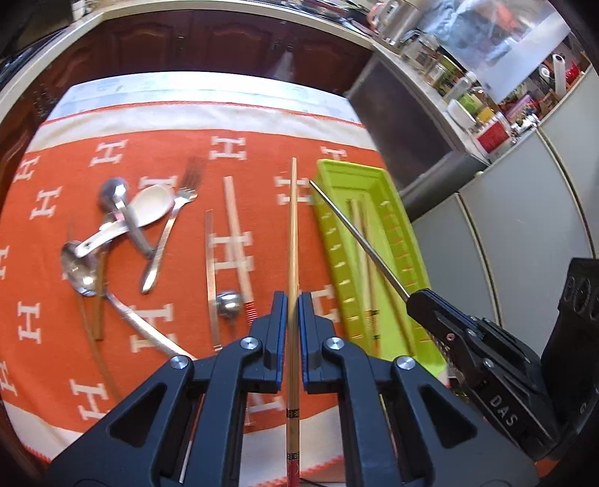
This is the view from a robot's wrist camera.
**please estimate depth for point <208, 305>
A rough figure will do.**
About 20 cm.

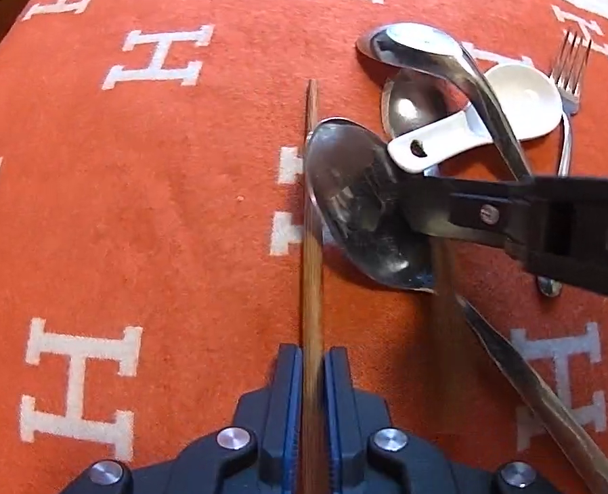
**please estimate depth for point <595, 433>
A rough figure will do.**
About 12 cm.

